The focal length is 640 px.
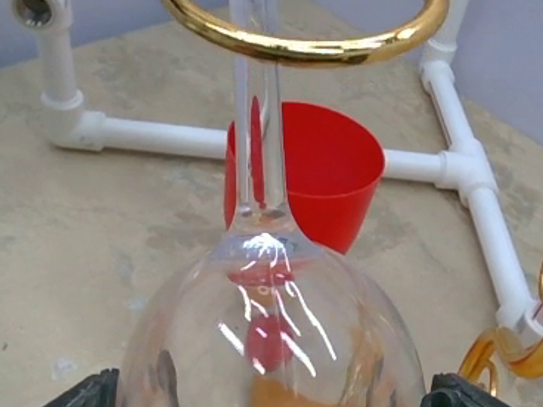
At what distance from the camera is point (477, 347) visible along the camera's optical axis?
27.3 centimetres

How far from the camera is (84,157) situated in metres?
0.560

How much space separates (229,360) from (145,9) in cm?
68.8

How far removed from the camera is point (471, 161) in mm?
574

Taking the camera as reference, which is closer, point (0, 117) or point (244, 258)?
point (244, 258)

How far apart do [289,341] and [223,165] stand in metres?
0.471

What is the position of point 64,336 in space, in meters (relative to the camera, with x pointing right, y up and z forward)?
(-0.138, -0.089, 0.424)

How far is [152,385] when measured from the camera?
11.4 centimetres

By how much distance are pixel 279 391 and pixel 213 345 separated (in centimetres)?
1.4

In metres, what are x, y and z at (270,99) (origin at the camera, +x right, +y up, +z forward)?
(0.000, 0.018, 0.113)

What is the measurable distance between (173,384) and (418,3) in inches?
27.03

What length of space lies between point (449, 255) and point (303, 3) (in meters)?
0.434

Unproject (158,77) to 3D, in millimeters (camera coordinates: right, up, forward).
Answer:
(-114, 127, 664)

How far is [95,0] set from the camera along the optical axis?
69.4 centimetres

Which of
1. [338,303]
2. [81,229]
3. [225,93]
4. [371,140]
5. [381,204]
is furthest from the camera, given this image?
[225,93]

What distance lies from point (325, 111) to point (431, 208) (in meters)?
0.239

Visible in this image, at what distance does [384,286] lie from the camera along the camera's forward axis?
1.619 feet

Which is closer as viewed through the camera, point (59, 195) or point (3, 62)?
point (59, 195)

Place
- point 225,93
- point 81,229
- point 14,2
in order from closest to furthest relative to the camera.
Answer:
point 14,2
point 81,229
point 225,93

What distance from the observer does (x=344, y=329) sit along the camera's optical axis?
0.375 feet

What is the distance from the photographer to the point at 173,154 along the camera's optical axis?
0.563 m

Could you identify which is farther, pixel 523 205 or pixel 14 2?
pixel 523 205

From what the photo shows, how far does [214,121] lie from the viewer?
622 millimetres
